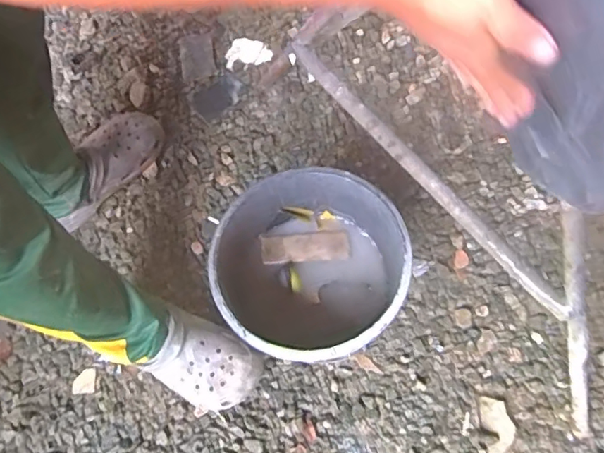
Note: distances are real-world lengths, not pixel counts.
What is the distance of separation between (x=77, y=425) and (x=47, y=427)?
0.156 feet

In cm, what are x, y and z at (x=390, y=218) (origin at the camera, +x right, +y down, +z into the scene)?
(12.1, -1.1, 71.4)

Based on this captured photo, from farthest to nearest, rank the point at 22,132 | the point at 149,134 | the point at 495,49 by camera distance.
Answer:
the point at 149,134, the point at 22,132, the point at 495,49

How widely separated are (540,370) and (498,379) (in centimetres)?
6.8

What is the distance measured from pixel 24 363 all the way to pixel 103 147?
393 mm

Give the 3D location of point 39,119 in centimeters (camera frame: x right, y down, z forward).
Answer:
(-36.2, -14.7, 70.3)

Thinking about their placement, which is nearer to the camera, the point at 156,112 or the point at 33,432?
the point at 33,432

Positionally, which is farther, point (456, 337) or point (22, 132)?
point (456, 337)

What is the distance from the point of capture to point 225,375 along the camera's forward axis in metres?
0.79

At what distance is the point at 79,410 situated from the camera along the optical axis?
847 millimetres

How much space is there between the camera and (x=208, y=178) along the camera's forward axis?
3.208 feet

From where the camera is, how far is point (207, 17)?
3.591 ft

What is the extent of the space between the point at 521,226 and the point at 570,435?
33.8cm

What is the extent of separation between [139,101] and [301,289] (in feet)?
1.76

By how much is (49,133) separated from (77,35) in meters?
0.45

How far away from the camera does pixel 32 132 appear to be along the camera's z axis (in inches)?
27.79

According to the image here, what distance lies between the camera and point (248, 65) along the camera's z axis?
1063 mm

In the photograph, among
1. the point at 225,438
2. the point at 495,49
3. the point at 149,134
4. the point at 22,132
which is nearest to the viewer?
the point at 495,49

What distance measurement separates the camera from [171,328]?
30.91 inches

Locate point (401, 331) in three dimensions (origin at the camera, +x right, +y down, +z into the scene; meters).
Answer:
(0.165, 0.175, 0.872)

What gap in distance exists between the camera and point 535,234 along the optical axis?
2.998 ft

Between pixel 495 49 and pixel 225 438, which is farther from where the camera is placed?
pixel 225 438

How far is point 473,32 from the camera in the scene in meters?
0.35
